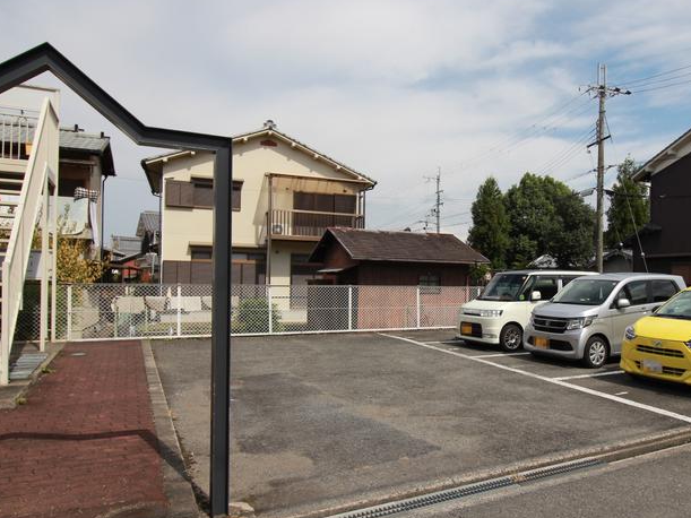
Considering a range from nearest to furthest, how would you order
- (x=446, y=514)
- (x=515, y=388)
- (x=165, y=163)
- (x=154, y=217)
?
(x=446, y=514)
(x=515, y=388)
(x=165, y=163)
(x=154, y=217)

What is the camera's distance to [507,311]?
12.1 metres

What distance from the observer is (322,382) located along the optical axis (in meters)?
9.04

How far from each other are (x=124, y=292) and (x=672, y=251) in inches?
759

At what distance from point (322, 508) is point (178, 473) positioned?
50.0 inches

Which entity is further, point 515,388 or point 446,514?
point 515,388

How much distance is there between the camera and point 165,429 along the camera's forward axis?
604cm

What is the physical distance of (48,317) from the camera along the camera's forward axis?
13.7 metres

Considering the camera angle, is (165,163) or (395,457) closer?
(395,457)

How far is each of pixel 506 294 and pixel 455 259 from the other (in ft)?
21.5

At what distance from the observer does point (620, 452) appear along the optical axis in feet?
17.1

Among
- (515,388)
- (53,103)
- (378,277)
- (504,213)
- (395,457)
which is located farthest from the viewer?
(504,213)

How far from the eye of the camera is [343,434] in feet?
19.9

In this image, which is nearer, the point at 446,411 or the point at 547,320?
the point at 446,411

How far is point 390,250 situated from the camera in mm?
19298

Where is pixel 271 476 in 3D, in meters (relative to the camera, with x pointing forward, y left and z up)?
(4.87, 0.60, -1.85)

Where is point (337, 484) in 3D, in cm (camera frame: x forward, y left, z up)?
(462, 5, -185)

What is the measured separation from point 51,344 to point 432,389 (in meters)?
8.43

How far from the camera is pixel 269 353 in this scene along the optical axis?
41.2 ft

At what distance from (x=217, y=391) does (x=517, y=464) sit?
109 inches

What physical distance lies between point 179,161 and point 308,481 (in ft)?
68.5

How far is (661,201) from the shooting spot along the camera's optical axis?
21.8 metres

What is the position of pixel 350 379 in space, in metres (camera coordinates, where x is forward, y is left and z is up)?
(9.31, -0.11, -1.98)
